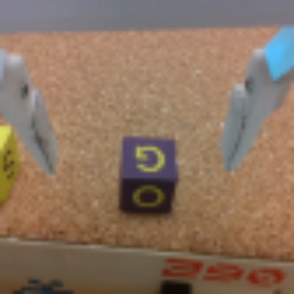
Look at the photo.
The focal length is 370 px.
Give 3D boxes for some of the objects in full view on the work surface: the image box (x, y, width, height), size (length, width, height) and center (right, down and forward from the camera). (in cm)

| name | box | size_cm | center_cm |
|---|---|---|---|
| purple letter cube | [119, 136, 59, 78] | [3.6, 3.4, 3.6] | [0.0, 1.9, 24.3] |

